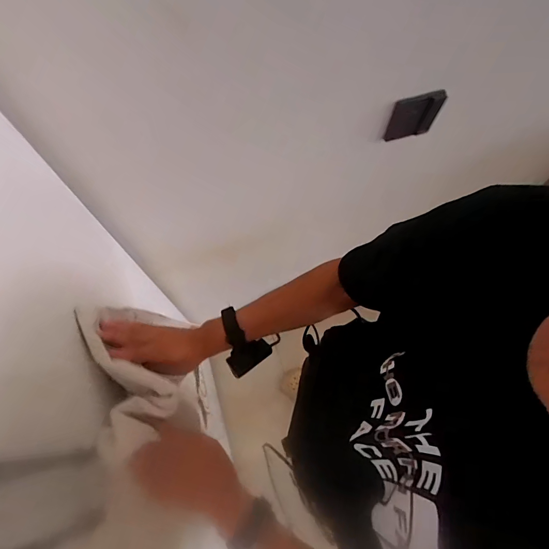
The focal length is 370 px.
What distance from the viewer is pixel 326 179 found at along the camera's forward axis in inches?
26.14

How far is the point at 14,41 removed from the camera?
469 millimetres

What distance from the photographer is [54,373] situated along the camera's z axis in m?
0.470

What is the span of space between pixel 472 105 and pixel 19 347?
783mm

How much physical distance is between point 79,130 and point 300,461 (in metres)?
0.657

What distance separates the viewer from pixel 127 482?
0.434 metres

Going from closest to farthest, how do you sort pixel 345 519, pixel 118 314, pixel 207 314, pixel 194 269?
pixel 118 314 < pixel 345 519 < pixel 194 269 < pixel 207 314

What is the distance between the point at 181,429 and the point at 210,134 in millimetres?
457

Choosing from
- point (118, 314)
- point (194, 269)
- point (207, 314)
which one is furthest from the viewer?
point (207, 314)

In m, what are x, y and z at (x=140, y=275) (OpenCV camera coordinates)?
(-0.289, 0.002, 0.797)

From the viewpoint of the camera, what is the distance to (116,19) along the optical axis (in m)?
0.445

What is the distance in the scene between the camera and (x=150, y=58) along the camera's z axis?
19.44 inches

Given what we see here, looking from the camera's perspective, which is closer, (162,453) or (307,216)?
(162,453)

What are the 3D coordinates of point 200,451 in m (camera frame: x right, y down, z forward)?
(-0.094, 0.226, 0.472)

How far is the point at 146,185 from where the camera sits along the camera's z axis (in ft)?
2.372

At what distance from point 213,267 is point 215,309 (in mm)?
145

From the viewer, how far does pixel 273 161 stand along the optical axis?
25.07 inches

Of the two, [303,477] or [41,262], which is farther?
[303,477]

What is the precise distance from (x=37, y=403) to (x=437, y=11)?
0.662 meters

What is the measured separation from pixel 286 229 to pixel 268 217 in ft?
0.160

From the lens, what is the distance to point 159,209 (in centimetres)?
77.2

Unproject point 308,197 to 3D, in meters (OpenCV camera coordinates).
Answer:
(0.066, -0.148, 0.705)

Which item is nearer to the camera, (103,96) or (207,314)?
(103,96)
